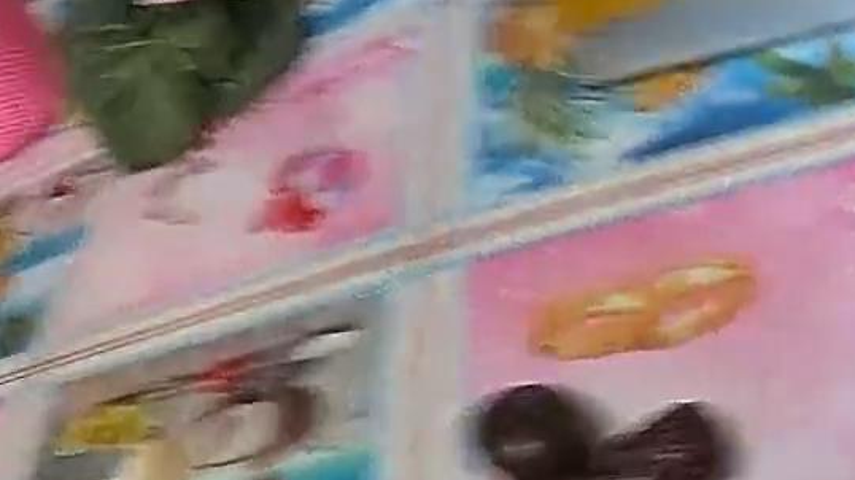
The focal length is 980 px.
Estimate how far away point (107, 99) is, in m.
0.385
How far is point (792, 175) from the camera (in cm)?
22.9
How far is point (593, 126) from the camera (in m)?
0.277
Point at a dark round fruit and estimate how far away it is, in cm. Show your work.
Position in the image: (542, 436)
Edges: (501, 472), (582, 401)
Size in the image = √((582 - 501)² + (472 - 401)²) = 108 px
Physical size ≈ 2.2 cm
Distance = focal length · physical size / size in the image = 980 · 2.2 / 108 = 20.0 cm
